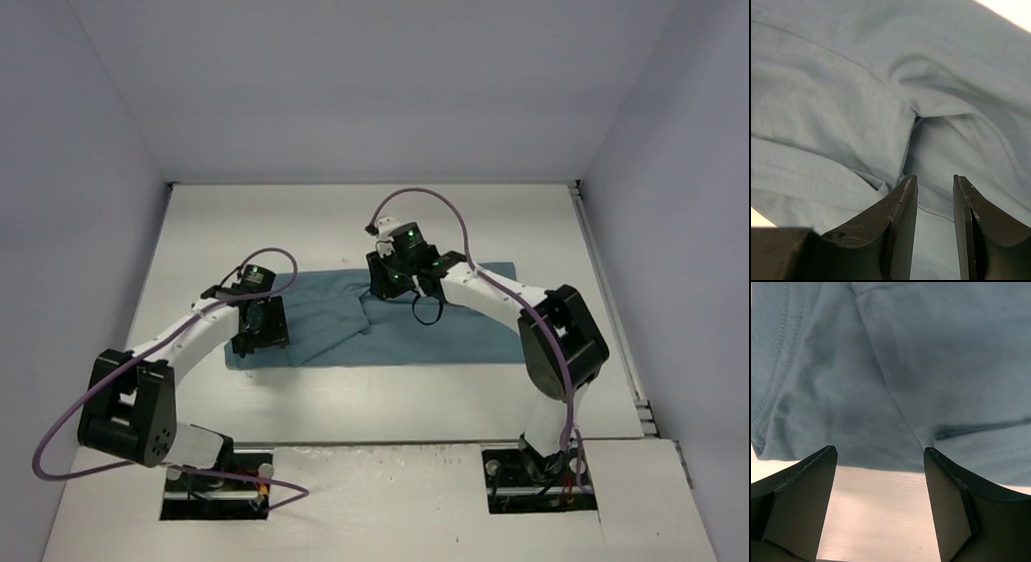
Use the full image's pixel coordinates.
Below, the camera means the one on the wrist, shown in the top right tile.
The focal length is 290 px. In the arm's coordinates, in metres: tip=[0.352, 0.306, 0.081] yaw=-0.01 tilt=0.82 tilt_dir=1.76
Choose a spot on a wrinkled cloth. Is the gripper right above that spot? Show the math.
Wrinkled cloth: pixel (811, 76)
Where the gripper would land: (955, 163)
Gap right in the picture ≈ -0.120 m
Gap up in the picture ≈ 0.071 m
Picture right, in the arm's axes = (cos(yaw), sin(yaw)) = (cos(-0.01), sin(-0.01)) = (1.000, -0.010)
Picture up, in the arm's axes = (-sin(yaw), cos(yaw)) = (0.010, 1.000)
Move = gap right × picture right + gap up × picture up = -0.120 × (1.000, -0.010) + 0.071 × (0.010, 1.000) = (-0.119, 0.072) m
Goal = tip + move = (0.352, 0.306) + (-0.119, 0.072) = (0.233, 0.378) m
Distance to move = √((-0.119)² + 0.072²) = 0.139 m
Lined up (within 0.02 m)? 0.139 ≥ 0.02, so no
